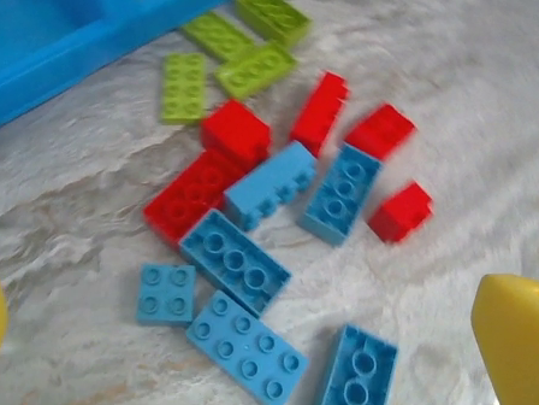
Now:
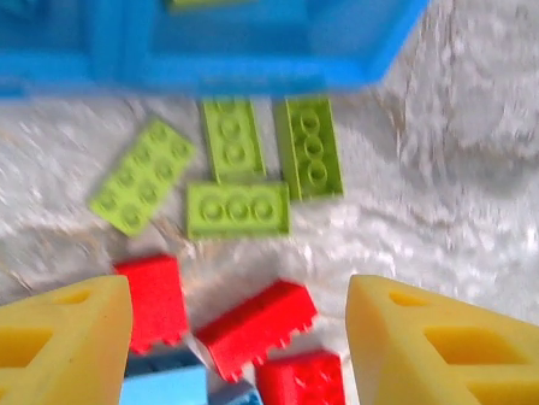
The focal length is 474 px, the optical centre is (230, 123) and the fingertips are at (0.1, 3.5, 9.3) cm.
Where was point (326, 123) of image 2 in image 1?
out of view
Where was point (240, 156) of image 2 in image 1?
[233, 44]
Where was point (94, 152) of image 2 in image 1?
[142, 95]
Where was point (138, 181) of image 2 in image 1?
[182, 88]
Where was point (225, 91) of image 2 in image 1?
[194, 8]
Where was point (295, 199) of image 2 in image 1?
[285, 42]
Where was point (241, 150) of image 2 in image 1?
[231, 40]
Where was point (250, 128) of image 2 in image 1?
[227, 28]
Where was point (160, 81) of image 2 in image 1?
[152, 8]
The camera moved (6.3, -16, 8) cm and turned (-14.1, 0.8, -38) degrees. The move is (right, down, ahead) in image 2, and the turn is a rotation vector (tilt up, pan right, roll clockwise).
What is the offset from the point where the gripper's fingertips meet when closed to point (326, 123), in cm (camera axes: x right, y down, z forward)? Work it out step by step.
In image 1: out of view, so can't triangulate
Estimated depth: about 30.3 cm
Right of the camera = (x - centre x) * depth / focal length = (326 - 230) * 30.3 / 474 = 6.1 cm
Down from the camera = (y - centre y) * depth / focal length = (123 - 123) * 30.3 / 474 = 0.0 cm
From the fingertips = (right, down, depth) - fingertips = (6.1, 0.0, 30.3) - (0.1, 3.5, 9.3) = (6.0, -3.5, 21.0) cm
Between the fingers? no
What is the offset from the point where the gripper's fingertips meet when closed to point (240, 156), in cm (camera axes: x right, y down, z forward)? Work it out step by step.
In image 1: (233, 44)
Lens distortion: small
Corrected for the turn = (233, 44) rotated by (14.1, -0.8, 38) degrees = (317, -56)
Disparity in y = -56 - 156 = -212 px
Pixels from centre = -56 - 123 = -179 px
Depth = (focal length * move down - pixels from centre * move ahead) / disparity = (474 * (-16) - (-179) * 8) / (-212) = (-7584 - (-1432)) / (-212) = -6152 / (-212) = 29.0 cm
Right of the camera = (x - centre x) * depth / focal length = (240 - 230) * 29.0 / 474 = 0.6 cm
Down from the camera = (y - centre y) * depth / focal length = (156 - 123) * 29.0 / 474 = 2.0 cm
From the fingertips = (right, down, depth) - fingertips = (0.6, 2.0, 29.0) - (0.1, 3.5, 9.3) = (0.5, -1.5, 19.7) cm
Between the fingers? no
